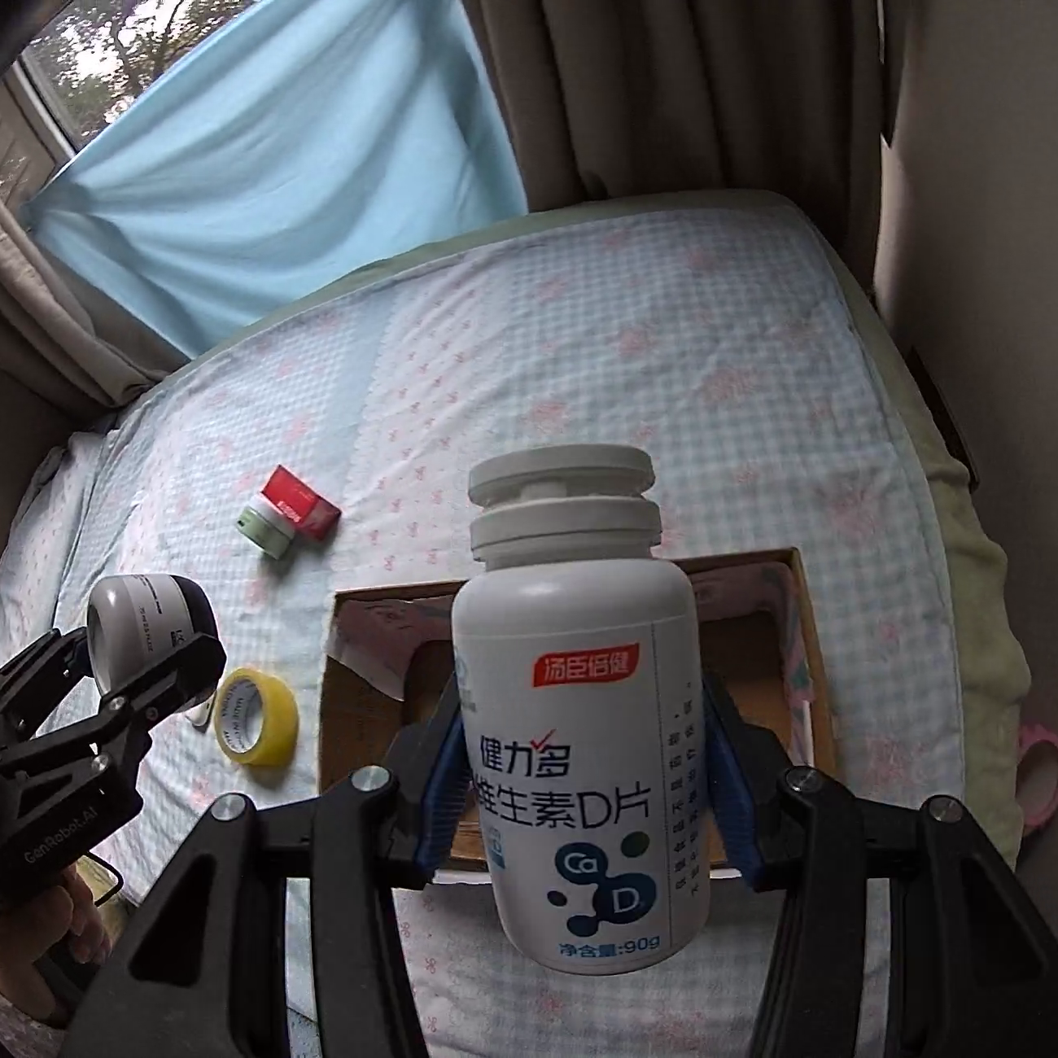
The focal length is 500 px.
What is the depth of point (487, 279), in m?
0.57
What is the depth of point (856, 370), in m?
0.40
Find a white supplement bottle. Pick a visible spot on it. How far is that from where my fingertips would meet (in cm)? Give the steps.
Where the fingertips would meet: at (588, 694), depth ≈ 12.9 cm
White supplement bottle: at (584, 718), depth ≈ 7.8 cm
Ahead = object depth − fingertip depth = 7.8 − 12.9 = -5.1 cm
Right of the fingertips ≈ -0.1 cm
Down from the fingertips ≈ -1.0 cm
Distance = √(ahead² + right² + down²) = √((-5.1)² + (-0.1)² + (-1.0)²) = 5.2 cm
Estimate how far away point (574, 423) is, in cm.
44.9
